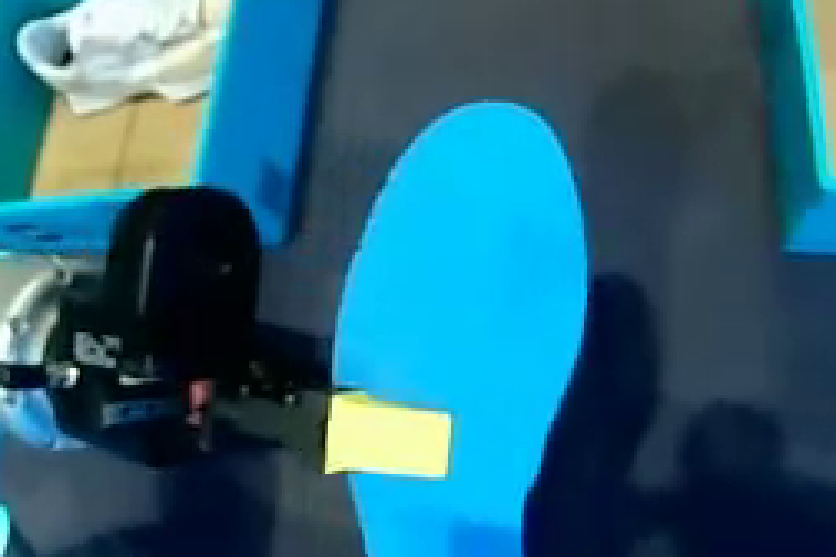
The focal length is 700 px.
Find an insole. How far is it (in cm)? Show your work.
Pixel: (469, 379)
Endpoints: (333, 414), (544, 442)
Span in the image = √((544 − 333)² + (442 − 414)²) = 213 px
Real span ≈ 6.9 cm
Distance = focal length × real span / span in the image = 700 × 6.9 / 213 = 22.7 cm
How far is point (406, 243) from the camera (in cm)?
25.0
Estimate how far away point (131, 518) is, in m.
0.61
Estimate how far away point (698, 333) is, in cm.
49.0
